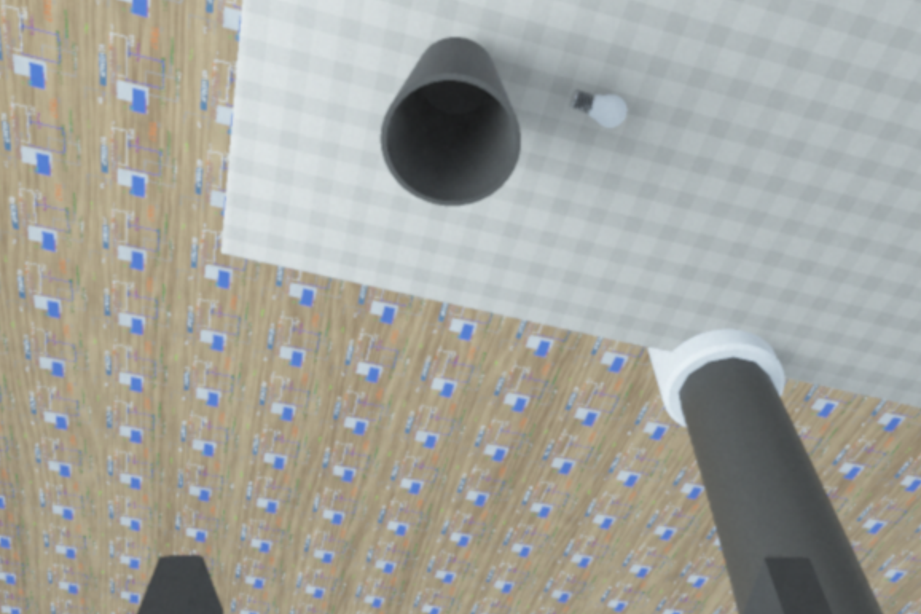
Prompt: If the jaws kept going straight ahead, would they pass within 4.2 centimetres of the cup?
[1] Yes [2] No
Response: [2]

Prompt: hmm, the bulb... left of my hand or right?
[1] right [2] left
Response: [1]

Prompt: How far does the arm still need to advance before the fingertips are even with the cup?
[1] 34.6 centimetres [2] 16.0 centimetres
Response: [1]

